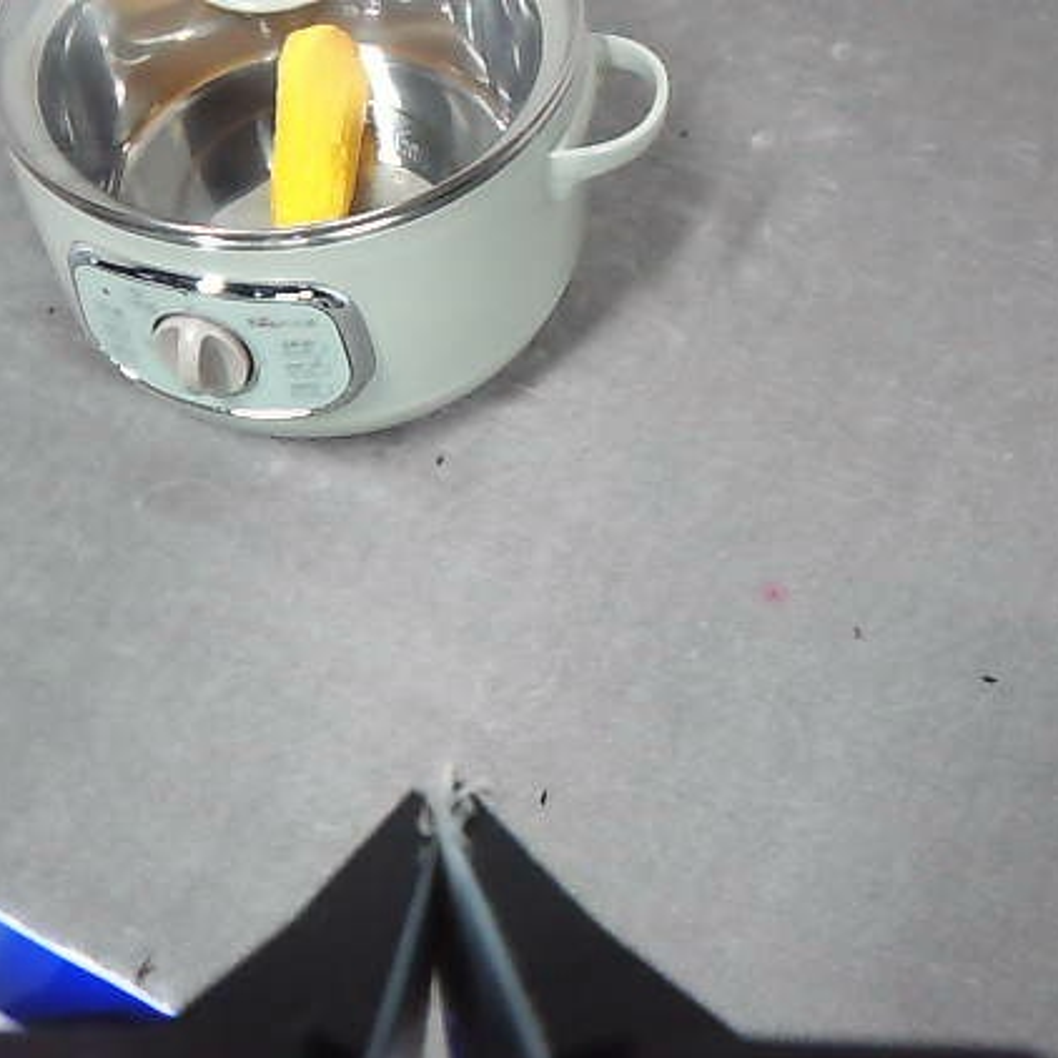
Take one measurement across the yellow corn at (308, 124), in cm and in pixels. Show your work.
Real span ~ 3.8 cm
Opposite edges: (277, 123), (362, 128)
Span in the image = sqrt((362 - 277)**2 + (128 - 123)**2) = 85 px
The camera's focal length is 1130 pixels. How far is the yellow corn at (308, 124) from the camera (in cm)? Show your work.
Distance = focal length * real span / span in the image = 1130 * 3.8 / 85 = 50.5 cm
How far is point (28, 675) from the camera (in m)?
0.472
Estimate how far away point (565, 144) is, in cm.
43.3
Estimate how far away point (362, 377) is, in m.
0.457
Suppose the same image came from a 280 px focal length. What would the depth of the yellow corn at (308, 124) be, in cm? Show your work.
Distance = focal length * real span / span in the image = 280 * 3.8 / 85 = 12.5 cm
